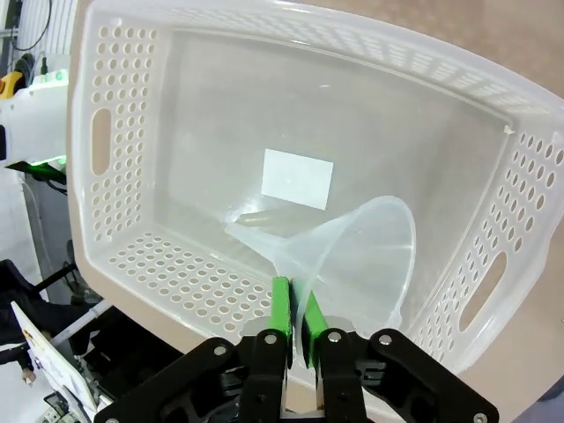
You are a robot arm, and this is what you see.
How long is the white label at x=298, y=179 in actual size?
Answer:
5.0 centimetres
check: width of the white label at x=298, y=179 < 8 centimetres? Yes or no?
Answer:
yes
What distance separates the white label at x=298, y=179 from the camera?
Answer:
22.5 centimetres
